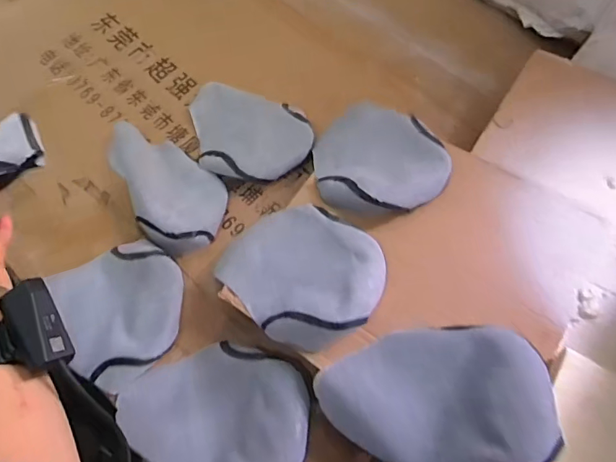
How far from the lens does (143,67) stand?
96.7cm

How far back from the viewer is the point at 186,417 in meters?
0.728

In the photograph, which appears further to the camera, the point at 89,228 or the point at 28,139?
the point at 89,228

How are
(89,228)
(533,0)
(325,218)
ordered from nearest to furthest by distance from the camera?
(325,218), (89,228), (533,0)

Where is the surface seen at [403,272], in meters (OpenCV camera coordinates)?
(0.147, 0.061, 0.759)

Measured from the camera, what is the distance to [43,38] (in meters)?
0.968

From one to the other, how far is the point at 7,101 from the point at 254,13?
562 millimetres

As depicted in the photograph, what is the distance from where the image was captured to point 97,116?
920 mm

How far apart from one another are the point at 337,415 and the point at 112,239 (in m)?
0.484

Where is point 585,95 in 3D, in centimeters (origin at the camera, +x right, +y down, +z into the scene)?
(46.4, -23.1, 81.3)

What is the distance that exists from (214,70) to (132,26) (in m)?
0.224

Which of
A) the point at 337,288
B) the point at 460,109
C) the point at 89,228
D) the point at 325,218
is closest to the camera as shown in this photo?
the point at 337,288

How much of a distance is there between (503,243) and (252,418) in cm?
45.9

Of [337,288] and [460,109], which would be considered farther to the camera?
[460,109]

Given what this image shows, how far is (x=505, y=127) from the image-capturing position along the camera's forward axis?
32.40 inches

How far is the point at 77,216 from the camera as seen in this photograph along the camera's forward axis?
2.792 ft

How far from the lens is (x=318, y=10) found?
3.642 feet

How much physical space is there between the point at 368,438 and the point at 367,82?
0.678 m

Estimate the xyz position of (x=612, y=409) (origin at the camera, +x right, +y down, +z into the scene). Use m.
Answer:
(0.358, 0.208, 0.614)

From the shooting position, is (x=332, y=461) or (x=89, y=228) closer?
(x=332, y=461)

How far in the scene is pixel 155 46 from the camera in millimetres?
988

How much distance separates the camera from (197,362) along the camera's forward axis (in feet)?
2.460

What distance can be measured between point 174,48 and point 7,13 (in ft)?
1.354
